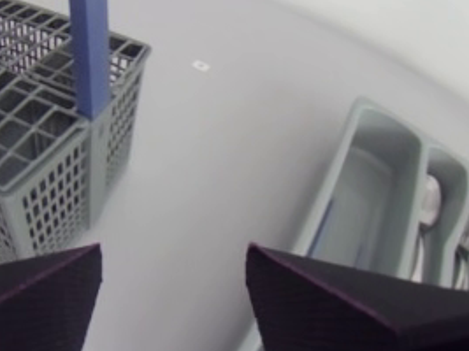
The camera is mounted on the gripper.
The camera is 10.5 inches above the table.
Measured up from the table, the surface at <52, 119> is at 4.7 inches.
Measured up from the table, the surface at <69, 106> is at 4.7 inches.
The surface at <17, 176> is 4.6 inches above the table.
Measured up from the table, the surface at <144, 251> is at 0.0 inches.
